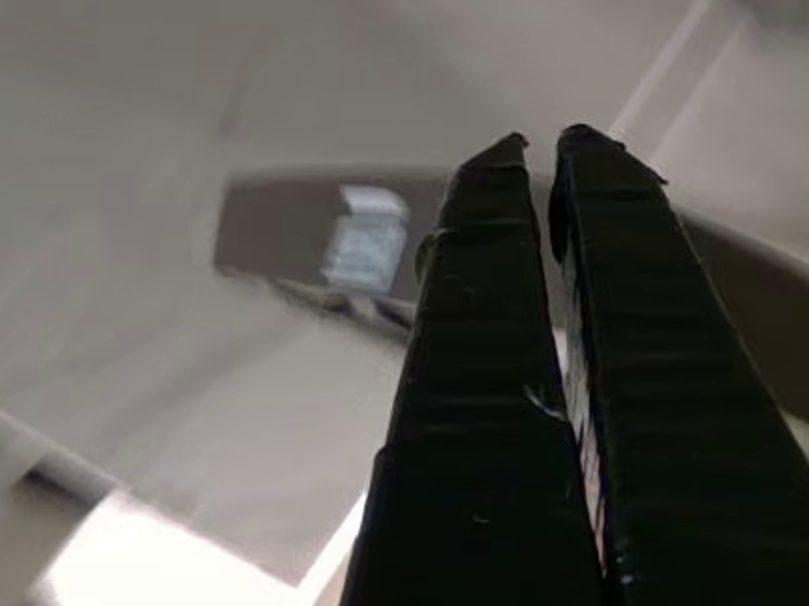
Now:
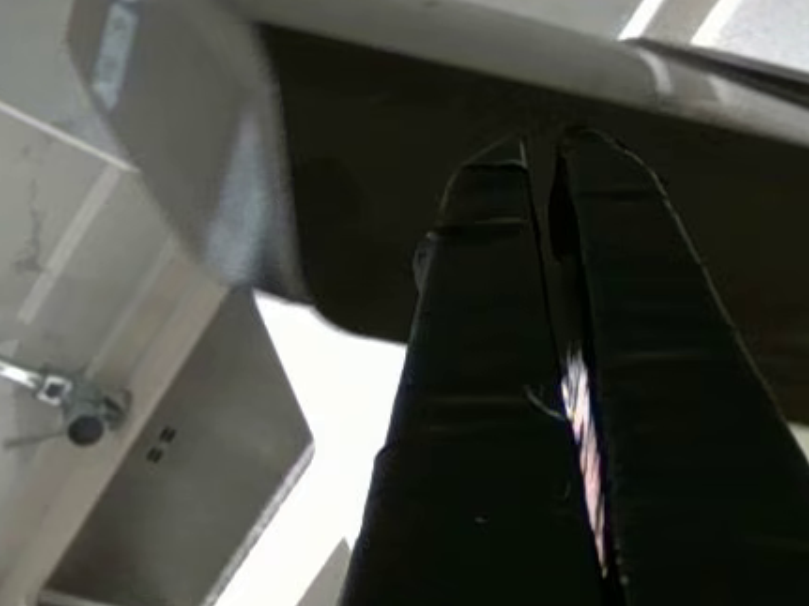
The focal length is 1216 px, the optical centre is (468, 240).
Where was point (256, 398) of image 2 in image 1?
out of view
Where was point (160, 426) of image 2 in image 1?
out of view
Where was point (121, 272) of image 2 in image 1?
out of view
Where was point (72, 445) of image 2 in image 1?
out of view
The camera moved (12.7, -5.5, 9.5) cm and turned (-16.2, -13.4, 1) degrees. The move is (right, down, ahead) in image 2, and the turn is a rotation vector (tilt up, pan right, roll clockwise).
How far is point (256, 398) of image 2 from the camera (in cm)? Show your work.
Match in image 1: out of view, so can't triangulate
Estimated depth: about 162.7 cm
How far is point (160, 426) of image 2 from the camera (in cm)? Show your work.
Match in image 1: out of view, so can't triangulate
Estimated depth: about 161.0 cm
